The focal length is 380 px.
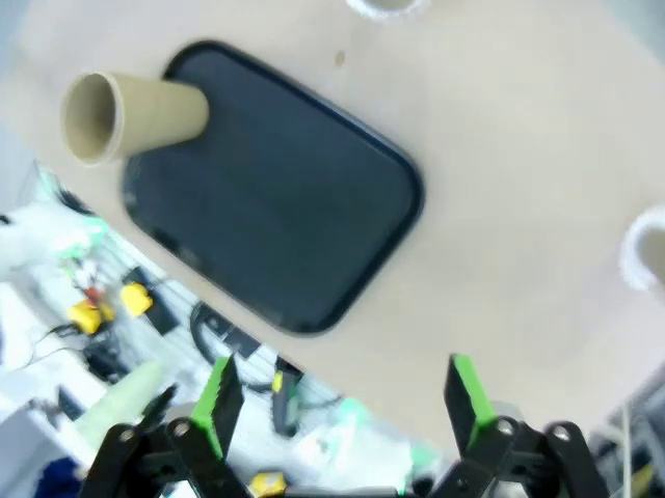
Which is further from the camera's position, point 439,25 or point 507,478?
point 439,25

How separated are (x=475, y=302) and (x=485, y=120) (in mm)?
199

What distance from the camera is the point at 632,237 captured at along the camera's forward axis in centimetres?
33.5

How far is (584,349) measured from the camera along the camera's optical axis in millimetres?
394

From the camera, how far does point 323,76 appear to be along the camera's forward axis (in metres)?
0.36

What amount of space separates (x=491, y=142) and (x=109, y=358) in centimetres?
87.0

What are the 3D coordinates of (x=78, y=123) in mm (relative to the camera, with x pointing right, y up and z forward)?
(-234, 124, 273)

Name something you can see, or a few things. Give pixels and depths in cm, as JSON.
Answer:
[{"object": "tray cup", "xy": [131, 113], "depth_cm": 25.4}]

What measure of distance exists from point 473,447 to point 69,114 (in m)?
0.37

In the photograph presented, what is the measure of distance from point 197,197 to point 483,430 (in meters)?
0.42

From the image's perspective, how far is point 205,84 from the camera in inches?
14.98

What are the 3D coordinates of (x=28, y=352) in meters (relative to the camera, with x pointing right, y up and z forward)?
(-0.849, -0.257, 0.776)

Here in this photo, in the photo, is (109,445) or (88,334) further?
(88,334)

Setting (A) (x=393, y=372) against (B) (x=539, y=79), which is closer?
(B) (x=539, y=79)

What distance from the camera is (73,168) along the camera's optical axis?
464 millimetres

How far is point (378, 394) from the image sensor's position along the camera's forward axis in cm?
47.9

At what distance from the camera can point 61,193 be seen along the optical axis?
0.61 m

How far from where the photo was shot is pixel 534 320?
397 mm
